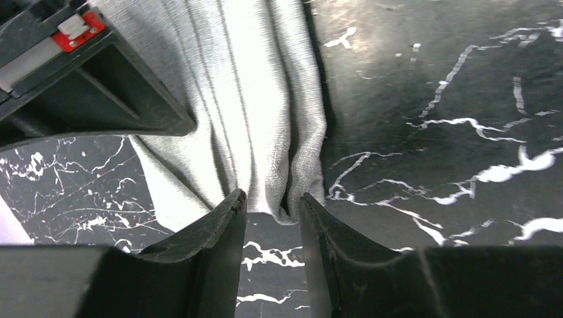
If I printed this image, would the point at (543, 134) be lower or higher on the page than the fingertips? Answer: higher
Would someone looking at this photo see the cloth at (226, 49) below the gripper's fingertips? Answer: no
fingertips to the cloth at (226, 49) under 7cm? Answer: no
